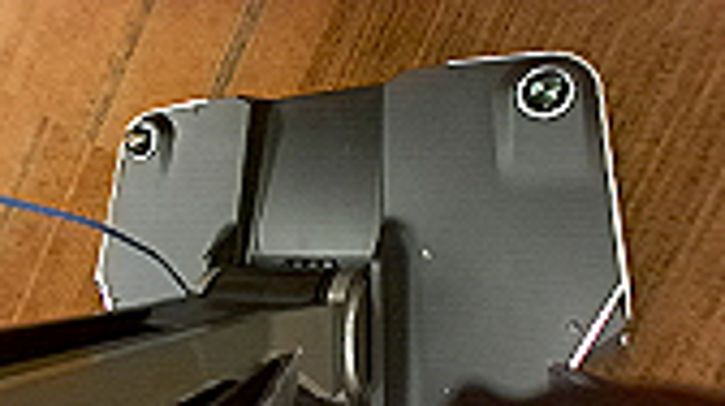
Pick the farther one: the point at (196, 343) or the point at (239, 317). the point at (239, 317)
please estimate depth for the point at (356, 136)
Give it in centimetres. roughly 49.0 centimeters
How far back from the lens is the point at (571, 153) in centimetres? roughly 39.5 centimeters
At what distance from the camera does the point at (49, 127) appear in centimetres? roughly 105.2 centimeters
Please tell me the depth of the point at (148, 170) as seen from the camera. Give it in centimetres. roughly 56.3 centimeters
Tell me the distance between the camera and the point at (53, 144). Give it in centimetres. roughly 103.6 centimeters
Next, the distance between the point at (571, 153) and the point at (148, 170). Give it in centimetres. roughly 54.8 centimeters
